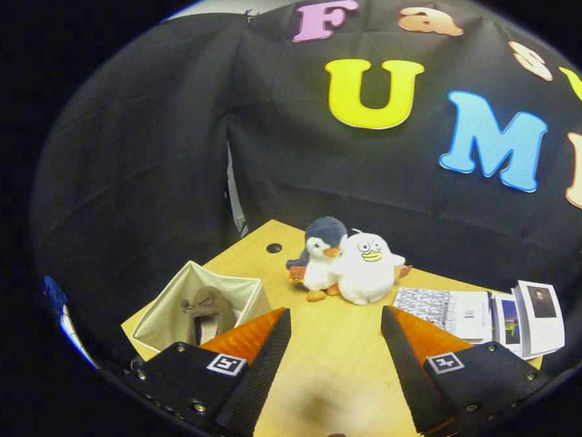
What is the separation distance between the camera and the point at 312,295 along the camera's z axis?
1.608ft

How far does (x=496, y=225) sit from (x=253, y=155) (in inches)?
40.00

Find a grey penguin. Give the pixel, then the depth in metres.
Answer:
(323, 253), 0.445 metres

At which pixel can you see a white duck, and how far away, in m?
(367, 266), 0.430 m

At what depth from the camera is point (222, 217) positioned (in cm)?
110.9

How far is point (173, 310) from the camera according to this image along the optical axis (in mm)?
368

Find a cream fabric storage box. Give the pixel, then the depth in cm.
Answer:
(173, 296), 37.7 cm

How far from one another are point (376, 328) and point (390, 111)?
72.4 centimetres

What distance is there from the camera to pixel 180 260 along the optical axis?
37.36 inches

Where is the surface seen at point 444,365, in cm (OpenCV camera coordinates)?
(5.7, 6.8, 4.6)

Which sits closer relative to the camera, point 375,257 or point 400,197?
point 375,257

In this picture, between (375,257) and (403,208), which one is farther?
(403,208)

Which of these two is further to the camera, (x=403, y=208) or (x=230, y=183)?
(x=230, y=183)

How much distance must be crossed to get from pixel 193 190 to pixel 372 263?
0.86 m

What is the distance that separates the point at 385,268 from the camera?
42.8cm

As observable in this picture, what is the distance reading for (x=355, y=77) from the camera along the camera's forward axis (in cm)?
55.1

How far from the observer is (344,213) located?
0.77 meters

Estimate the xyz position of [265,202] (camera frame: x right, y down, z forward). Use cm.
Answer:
(-12.1, -8.5, 97.6)

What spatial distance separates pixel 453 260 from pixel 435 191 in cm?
30.0

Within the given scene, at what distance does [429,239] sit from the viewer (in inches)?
23.81

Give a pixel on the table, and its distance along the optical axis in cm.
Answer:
(331, 369), 32.0 cm

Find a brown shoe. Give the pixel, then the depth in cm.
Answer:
(209,311), 35.6 cm
